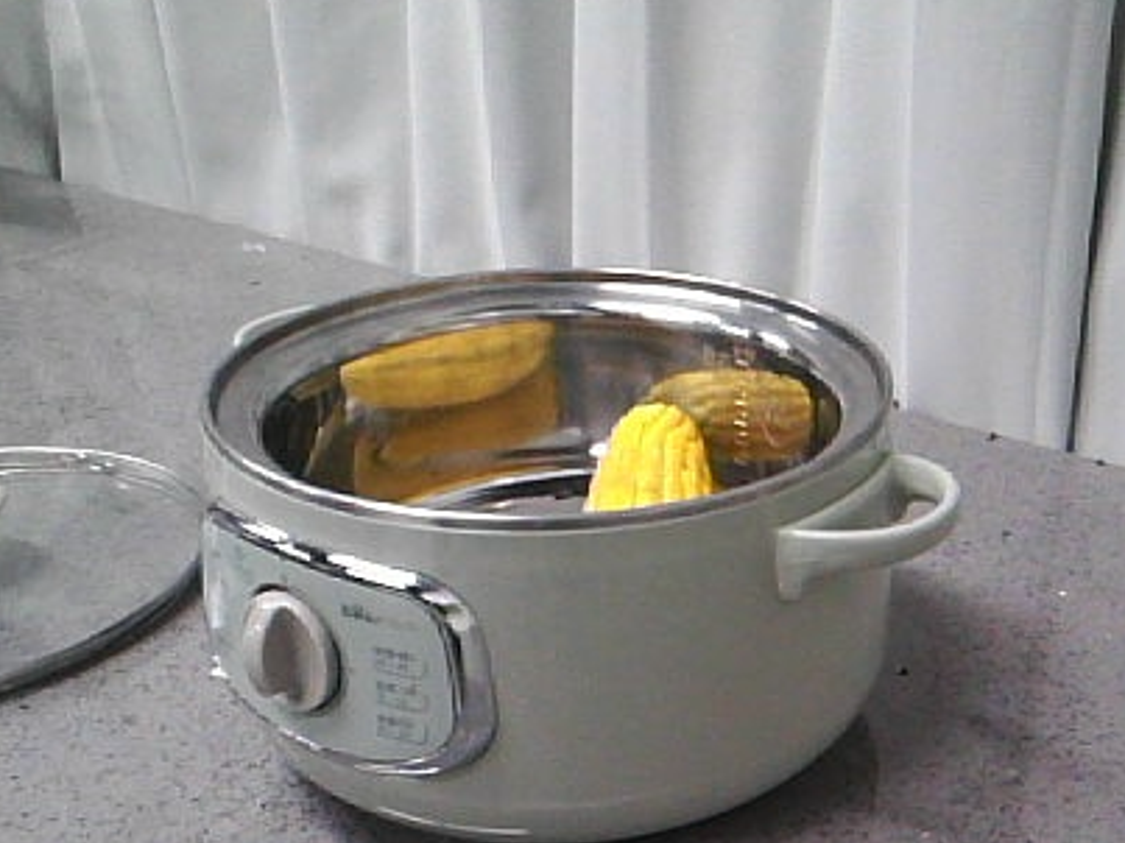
In reality, the pot is 23 centimeters wide.
Of the corn cob near x=755, y=414 and the knob near x=291, y=665, the camera is closer to the knob.
